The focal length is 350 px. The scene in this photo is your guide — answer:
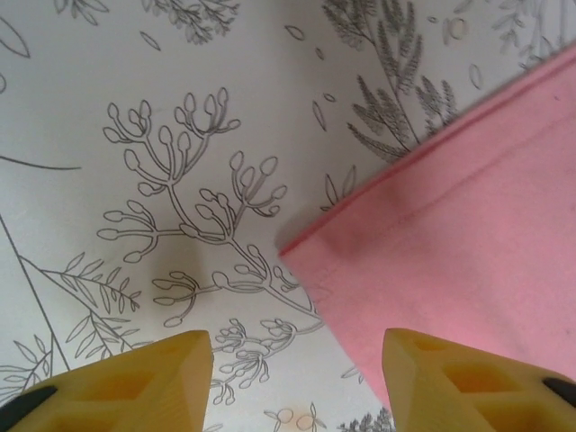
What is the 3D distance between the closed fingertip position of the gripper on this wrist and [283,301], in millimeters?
23

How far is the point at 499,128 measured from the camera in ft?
0.402

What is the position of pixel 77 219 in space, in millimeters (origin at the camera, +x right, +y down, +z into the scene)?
(-58, 1, 94)

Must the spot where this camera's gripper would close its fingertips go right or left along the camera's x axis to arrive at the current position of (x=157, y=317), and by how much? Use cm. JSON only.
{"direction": "left", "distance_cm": 4.2}

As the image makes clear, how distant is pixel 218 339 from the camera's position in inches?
4.43

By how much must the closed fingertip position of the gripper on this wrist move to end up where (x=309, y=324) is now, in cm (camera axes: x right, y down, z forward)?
(0.4, 0.3, 2.6)

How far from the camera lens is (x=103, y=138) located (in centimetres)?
9.1

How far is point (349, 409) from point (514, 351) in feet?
0.254

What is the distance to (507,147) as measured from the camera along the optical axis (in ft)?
0.411

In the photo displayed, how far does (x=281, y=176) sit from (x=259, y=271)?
0.100 feet

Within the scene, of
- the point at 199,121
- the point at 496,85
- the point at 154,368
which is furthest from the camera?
the point at 496,85

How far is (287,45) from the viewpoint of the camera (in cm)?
9.8

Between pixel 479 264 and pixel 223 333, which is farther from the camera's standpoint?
pixel 479 264

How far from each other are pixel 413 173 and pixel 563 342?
116 millimetres

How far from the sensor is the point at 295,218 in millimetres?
110

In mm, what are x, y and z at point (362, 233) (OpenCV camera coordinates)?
(24, 6, 118)

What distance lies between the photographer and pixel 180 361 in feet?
0.242

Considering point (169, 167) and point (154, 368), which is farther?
point (169, 167)

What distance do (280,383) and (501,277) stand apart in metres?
0.096

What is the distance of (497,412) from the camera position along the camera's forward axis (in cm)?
5.9

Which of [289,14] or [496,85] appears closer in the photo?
[289,14]

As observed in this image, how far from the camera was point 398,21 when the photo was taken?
105mm

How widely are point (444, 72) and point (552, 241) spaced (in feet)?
0.280

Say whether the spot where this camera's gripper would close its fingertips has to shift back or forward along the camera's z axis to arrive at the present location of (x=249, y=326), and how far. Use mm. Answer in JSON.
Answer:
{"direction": "forward", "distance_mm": 21}

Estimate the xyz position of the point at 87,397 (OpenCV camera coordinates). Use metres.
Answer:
(-0.037, 0.033, 0.064)

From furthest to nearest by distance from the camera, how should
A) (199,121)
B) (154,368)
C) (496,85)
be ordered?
(496,85), (199,121), (154,368)

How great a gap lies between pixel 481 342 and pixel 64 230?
156 millimetres
